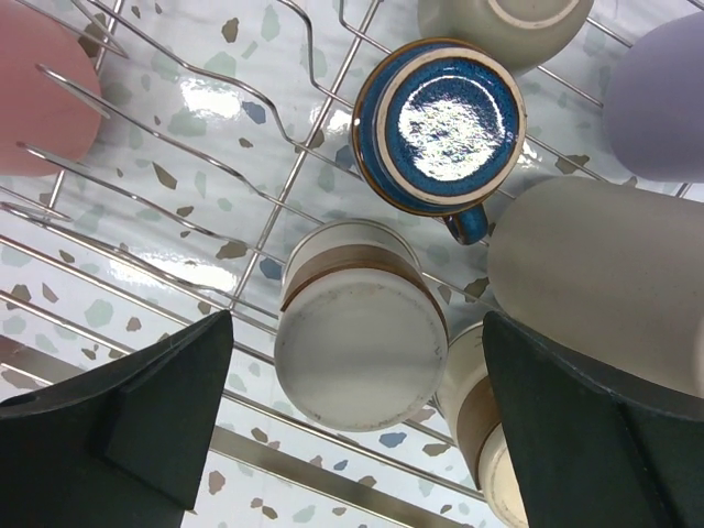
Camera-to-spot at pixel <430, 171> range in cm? 14.5 centimeters
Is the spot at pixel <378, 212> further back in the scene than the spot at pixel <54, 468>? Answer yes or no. Yes
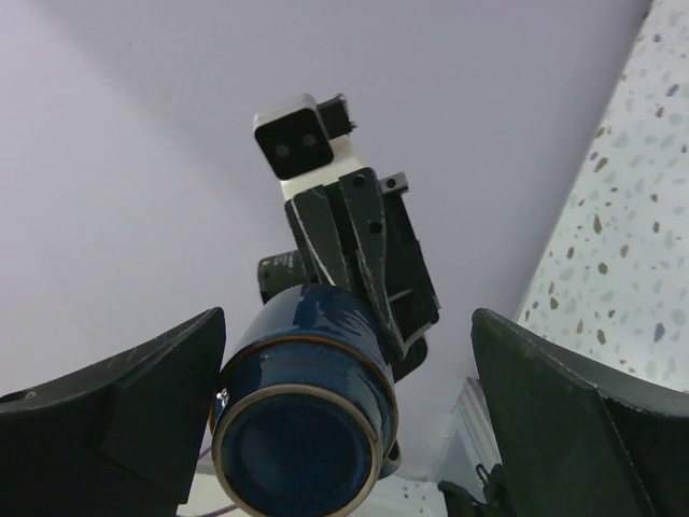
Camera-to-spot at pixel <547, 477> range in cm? 8.8 centimeters
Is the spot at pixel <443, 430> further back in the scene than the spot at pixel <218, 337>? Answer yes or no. Yes
